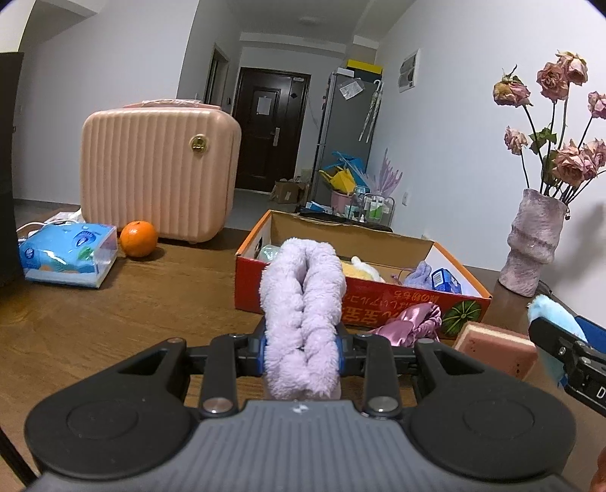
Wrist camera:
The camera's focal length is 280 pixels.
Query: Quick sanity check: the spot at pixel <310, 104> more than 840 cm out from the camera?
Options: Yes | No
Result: No
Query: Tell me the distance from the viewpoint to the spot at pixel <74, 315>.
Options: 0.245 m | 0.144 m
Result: 0.245 m
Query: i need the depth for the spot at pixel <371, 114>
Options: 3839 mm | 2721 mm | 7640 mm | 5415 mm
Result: 2721 mm
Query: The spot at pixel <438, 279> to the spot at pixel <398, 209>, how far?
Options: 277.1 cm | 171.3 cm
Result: 171.3 cm
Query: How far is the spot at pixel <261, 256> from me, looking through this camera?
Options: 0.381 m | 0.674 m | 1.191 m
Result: 0.381 m
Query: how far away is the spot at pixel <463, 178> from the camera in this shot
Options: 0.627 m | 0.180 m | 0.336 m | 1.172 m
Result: 1.172 m
